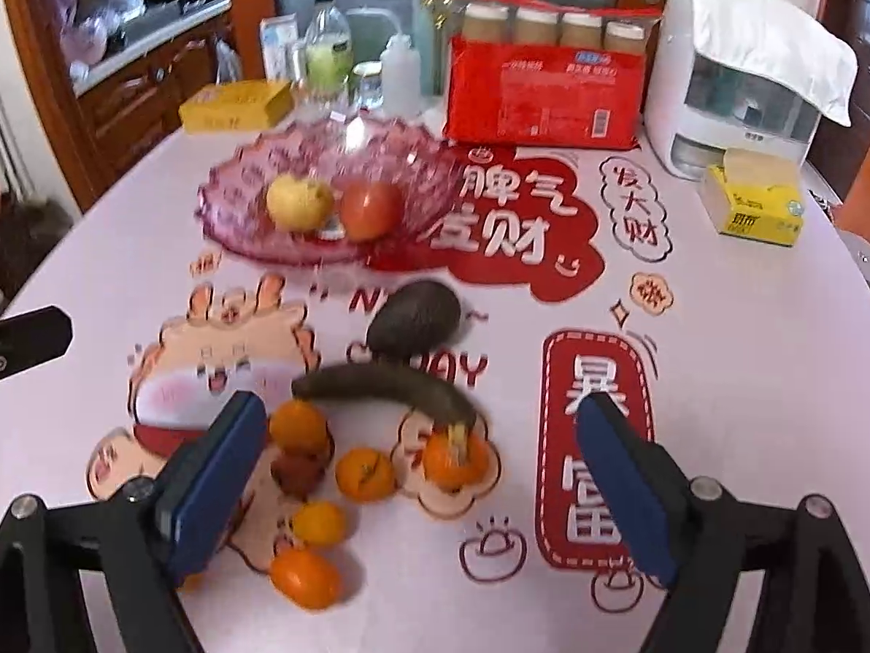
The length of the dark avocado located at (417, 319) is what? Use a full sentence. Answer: From one end to the other, the dark avocado located at (417, 319) is roughly 7.9 cm.
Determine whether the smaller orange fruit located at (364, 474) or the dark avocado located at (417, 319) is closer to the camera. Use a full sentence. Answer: Looking at the smaller orange fruit located at (364, 474) and the dark avocado located at (417, 319), the camera sits closer to the smaller orange fruit.
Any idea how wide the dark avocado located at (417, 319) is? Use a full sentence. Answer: The width across the dark avocado located at (417, 319) works out to 5.4 cm.
